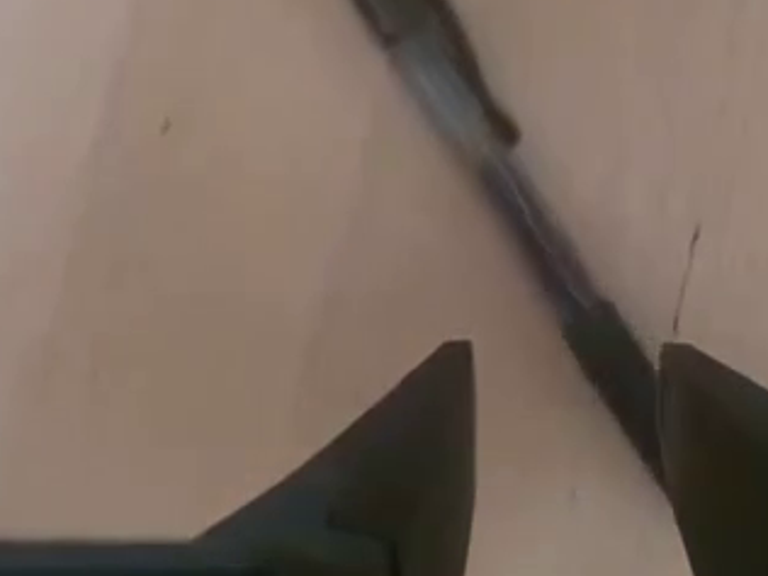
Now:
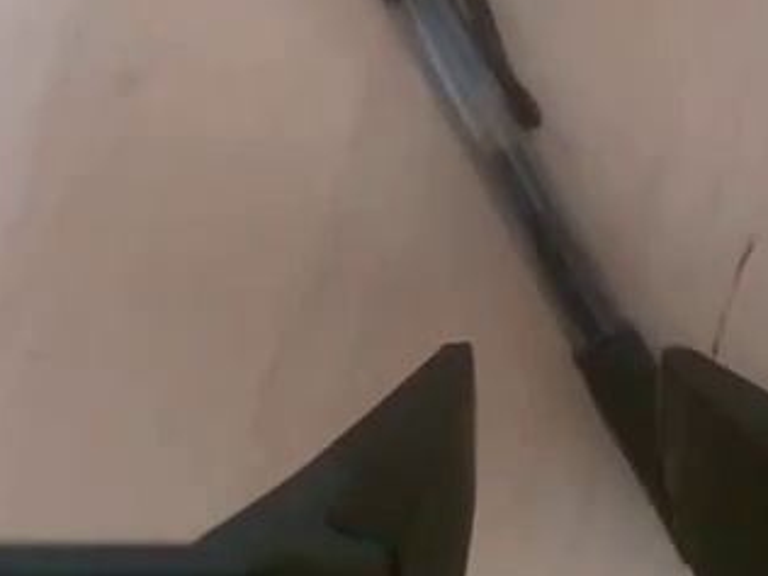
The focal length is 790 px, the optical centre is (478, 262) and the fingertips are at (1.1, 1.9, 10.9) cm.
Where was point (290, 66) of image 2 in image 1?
[307, 105]
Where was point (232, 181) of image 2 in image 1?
[259, 205]
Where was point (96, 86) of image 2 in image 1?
[135, 135]
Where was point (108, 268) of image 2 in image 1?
[153, 287]
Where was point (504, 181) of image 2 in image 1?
[491, 190]
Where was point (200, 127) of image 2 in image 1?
[229, 161]
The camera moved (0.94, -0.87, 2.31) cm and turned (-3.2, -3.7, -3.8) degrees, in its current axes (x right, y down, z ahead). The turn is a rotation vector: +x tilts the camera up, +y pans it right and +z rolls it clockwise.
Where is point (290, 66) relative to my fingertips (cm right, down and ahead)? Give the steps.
Match in image 1: (307, 105)
Lens distortion: small
With the camera's turn undone = (307, 105) rotated by (3.2, 3.7, 3.8) degrees = (370, 51)
Disparity in x = 370 - 290 = 80 px
Pixels from centre = 370 - 478 = -108 px
Depth = (focal length * move right - pixels from centre * move ahead) / disparity = (790 * 0.94 - (-108) * 2.31) / 80 = (742.6 - (-249.48)) / 80 = 992.08 / 80 = 12.4 cm
Right of the camera = (x - centre x) * depth / focal length = (290 - 478) * 12.4 / 790 = -3.0 cm
Down from the camera = (y - centre y) * depth / focal length = (66 - 262) * 12.4 / 790 = -3.1 cm
From the fingertips = (right, down, depth) - fingertips = (-3.0, -3.1, 12.4) - (1.1, 1.9, 10.9) = (-4.1, -5.0, 1.5) cm
If I closed now, would that point be between the fingertips? no
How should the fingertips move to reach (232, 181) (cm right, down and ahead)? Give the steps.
Match in image 1: (259, 205)
Lens distortion: small
With the camera's turn undone = (259, 205) rotated by (3.2, 3.7, 3.8) degrees = (318, 149)
Disparity in x = 318 - 232 = 86 px
Pixels from centre = 318 - 478 = -160 px
Depth = (focal length * move right - pixels from centre * move ahead) / disparity = (790 * 0.94 - (-160) * 2.31) / 86 = (742.6 - (-369.6)) / 86 = 1112.2 / 86 = 12.9 cm
Right of the camera = (x - centre x) * depth / focal length = (232 - 478) * 12.9 / 790 = -4.0 cm
Down from the camera = (y - centre y) * depth / focal length = (181 - 262) * 12.9 / 790 = -1.3 cm
From the fingertips = (right, down, depth) - fingertips = (-4.0, -1.3, 12.9) - (1.1, 1.9, 10.9) = (-5.1, -3.2, 2.0) cm
If I closed now, would that point be between the fingertips? no
